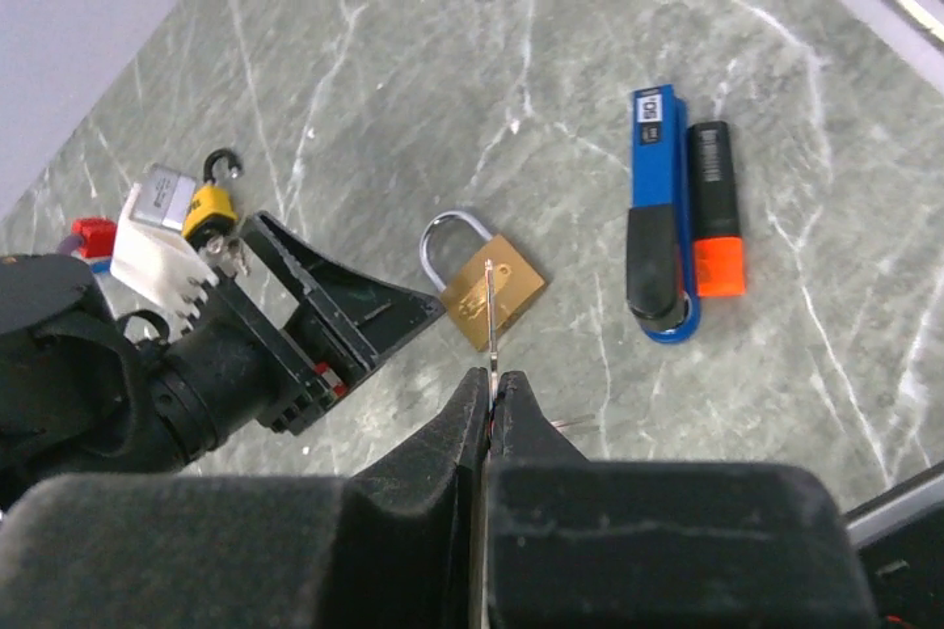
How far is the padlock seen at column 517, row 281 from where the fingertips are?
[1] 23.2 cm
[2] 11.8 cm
1
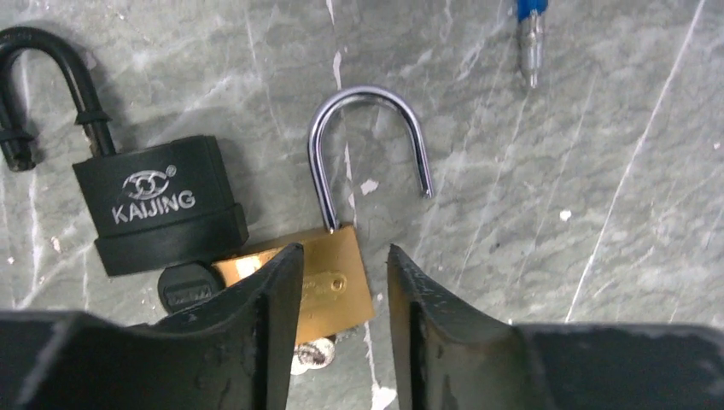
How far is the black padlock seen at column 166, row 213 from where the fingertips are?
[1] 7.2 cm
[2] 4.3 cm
1
